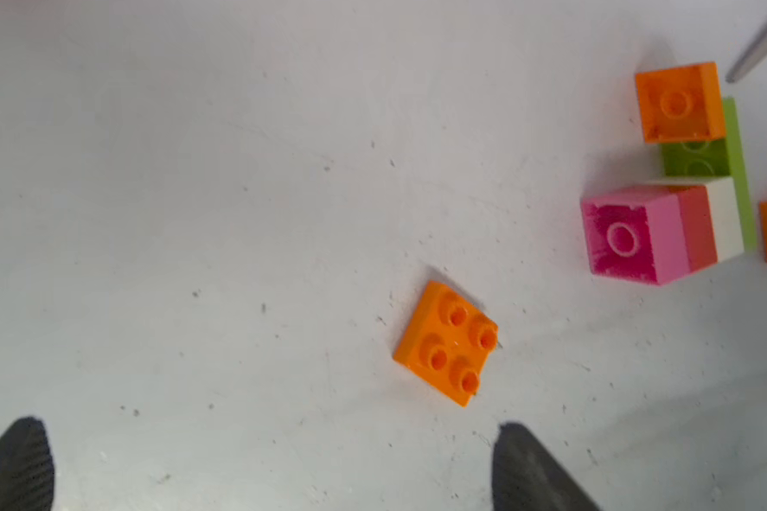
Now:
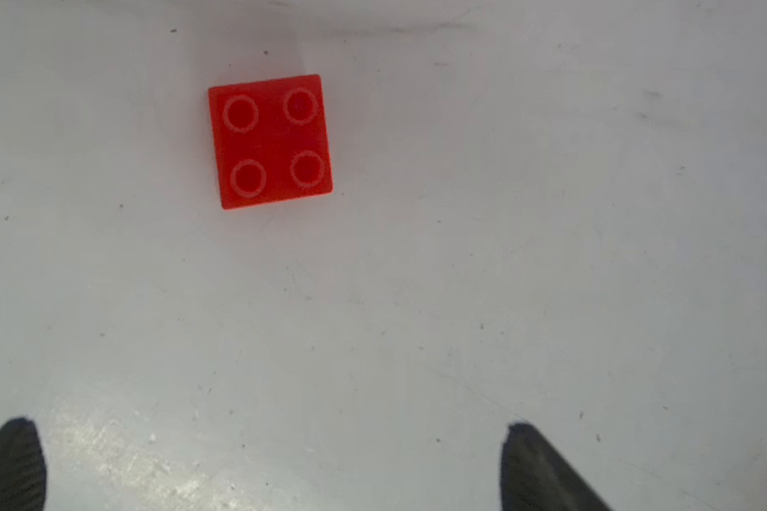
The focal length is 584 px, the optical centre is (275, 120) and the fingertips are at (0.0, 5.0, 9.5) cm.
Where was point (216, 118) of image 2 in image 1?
out of view
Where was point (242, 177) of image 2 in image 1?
out of view
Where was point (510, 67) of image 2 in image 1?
out of view
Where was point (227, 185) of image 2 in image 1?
out of view
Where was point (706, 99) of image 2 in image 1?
out of view
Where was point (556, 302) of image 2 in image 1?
[327, 44]
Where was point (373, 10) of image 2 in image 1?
out of view
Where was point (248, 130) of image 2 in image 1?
out of view
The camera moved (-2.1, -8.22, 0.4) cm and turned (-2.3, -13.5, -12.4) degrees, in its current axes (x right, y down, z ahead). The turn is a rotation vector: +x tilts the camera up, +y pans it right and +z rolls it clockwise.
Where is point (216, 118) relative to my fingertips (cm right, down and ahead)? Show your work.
Same point in image 1: out of view, so can't triangulate
Depth ~ 15.5 cm
Right of the camera = (x - centre x) * depth / focal length = (216 - 275) * 15.5 / 584 = -1.6 cm
Down from the camera = (y - centre y) * depth / focal length = (118 - 120) * 15.5 / 584 = -0.1 cm
From the fingertips = (right, down, depth) - fingertips = (-1.6, -0.1, 15.5) - (0.0, 5.0, 9.5) = (-1.6, -5.1, 6.0) cm
Between the fingers? no
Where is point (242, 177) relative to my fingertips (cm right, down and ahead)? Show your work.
Same point in image 1: out of view, so can't triangulate
Depth ~ 15.7 cm
Right of the camera = (x - centre x) * depth / focal length = (242 - 275) * 15.7 / 584 = -0.9 cm
Down from the camera = (y - centre y) * depth / focal length = (177 - 120) * 15.7 / 584 = 1.5 cm
From the fingertips = (right, down, depth) - fingertips = (-0.9, 1.5, 15.7) - (0.0, 5.0, 9.5) = (-0.9, -3.5, 6.2) cm
Between the fingers? no
